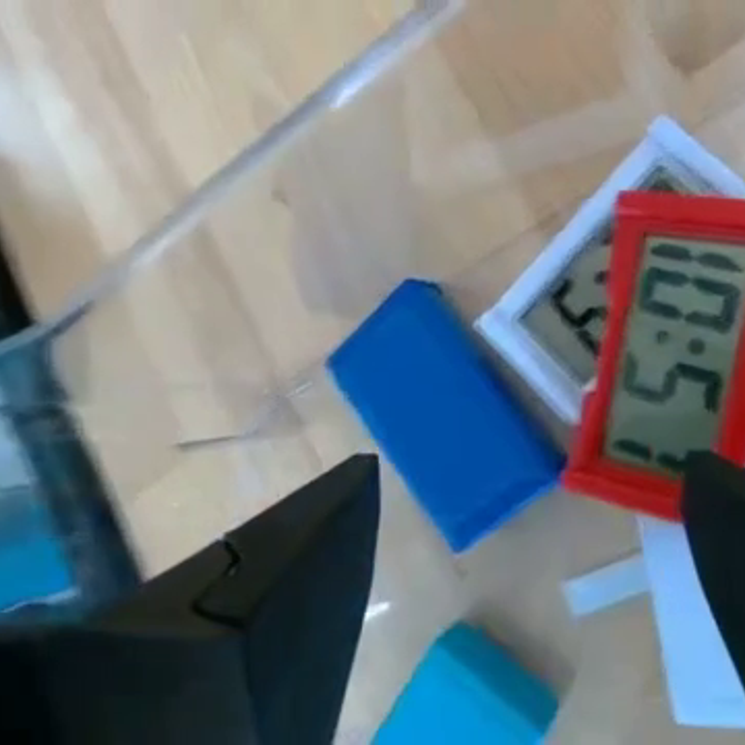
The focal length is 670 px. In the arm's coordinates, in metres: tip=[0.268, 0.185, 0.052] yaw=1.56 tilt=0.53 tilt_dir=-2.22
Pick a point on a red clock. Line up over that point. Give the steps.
Red clock: at (706, 249)
Spot straight below the gripper: (593, 453)
Error right in the image: about 0.022 m
Error up in the image: about 0.040 m
Image right, in the arm's axes = (cos(yaw), sin(yaw)) = (cos(1.56), sin(1.56)) = (0.011, 1.000)
Image up, in the arm's axes = (-sin(yaw), cos(yaw)) = (-1.000, 0.011)
Move = error right * image right + error up * image up = 0.022 * (0.011, 1.000) + 0.040 * (-1.000, 0.011) = (-0.040, 0.022) m
Target = tip + move = (0.268, 0.185) + (-0.040, 0.022) = (0.228, 0.207) m
Length of the move = sqrt((-0.040)^2 + 0.022^2) = 0.046 m
Lined up before the move (within 0.02 m)? 0.046 >= 0.02, so no
